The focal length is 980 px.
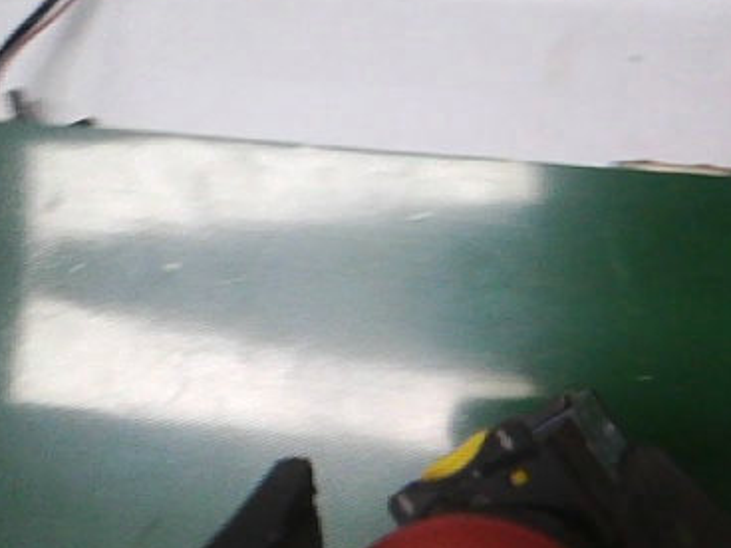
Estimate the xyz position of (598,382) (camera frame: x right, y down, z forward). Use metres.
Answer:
(0.057, 0.026, 0.235)

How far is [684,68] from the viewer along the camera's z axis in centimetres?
31.2

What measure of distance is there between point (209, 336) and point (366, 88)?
0.383 feet

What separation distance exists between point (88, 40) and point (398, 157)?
149 millimetres

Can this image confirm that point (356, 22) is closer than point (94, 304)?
No

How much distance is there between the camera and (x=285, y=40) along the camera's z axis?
33.6cm

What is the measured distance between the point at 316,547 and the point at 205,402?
14.9 centimetres

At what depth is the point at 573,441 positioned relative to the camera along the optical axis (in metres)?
0.114

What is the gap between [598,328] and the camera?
0.236 m

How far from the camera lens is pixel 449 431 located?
0.239m

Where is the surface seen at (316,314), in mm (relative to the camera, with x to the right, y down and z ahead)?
(-12, 10, 248)

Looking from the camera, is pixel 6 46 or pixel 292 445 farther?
pixel 6 46

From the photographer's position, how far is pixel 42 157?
265 mm

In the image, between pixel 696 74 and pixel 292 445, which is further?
pixel 696 74

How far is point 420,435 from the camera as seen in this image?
240 mm

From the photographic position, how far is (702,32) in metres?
0.313

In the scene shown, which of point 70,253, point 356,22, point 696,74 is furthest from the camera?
point 356,22

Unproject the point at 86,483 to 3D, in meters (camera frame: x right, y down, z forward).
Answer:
(-0.068, 0.052, 0.252)

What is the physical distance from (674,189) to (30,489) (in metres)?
0.176

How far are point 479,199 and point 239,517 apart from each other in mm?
158

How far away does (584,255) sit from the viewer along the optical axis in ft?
0.785

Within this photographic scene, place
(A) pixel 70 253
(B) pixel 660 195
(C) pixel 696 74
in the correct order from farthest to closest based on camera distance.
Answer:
(C) pixel 696 74, (A) pixel 70 253, (B) pixel 660 195

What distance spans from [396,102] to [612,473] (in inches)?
9.08
